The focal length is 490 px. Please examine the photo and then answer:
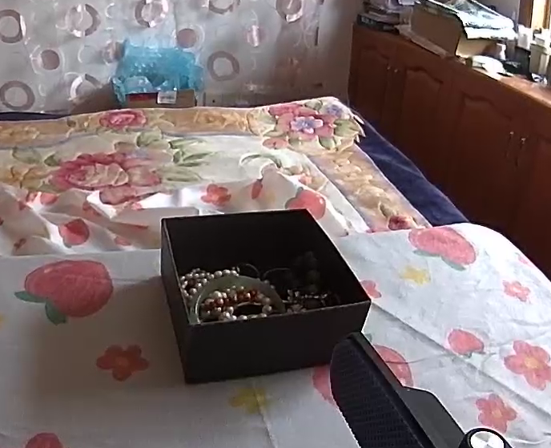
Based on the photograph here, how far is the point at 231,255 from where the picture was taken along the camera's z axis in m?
0.42

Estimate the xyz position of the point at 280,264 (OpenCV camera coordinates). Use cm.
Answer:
(0.5, 3.6, 44.1)

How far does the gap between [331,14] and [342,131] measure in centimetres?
104.0

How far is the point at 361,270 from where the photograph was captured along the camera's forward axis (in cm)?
46.5

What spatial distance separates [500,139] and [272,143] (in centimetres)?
82.2

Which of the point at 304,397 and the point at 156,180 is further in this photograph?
the point at 156,180

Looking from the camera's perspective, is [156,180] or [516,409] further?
[156,180]

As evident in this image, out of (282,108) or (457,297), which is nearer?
(457,297)

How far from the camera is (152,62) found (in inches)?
79.72

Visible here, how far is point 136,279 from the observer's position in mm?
408

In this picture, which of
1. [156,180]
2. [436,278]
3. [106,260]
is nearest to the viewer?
[106,260]

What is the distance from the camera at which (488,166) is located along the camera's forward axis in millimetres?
1651

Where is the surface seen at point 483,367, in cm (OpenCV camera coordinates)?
(17.7, 11.4, 36.8)

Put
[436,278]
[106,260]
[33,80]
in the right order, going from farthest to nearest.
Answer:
[33,80], [436,278], [106,260]

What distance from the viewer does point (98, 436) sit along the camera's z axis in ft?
0.89

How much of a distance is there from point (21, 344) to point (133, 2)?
1948mm

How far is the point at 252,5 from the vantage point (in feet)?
6.82

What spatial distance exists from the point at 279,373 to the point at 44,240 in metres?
0.65

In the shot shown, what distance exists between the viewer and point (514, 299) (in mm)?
452

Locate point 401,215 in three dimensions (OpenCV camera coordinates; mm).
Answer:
(302, -16, 1144)

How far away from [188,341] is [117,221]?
67.7cm

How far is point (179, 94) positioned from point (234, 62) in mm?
351

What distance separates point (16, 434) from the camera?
0.26 m
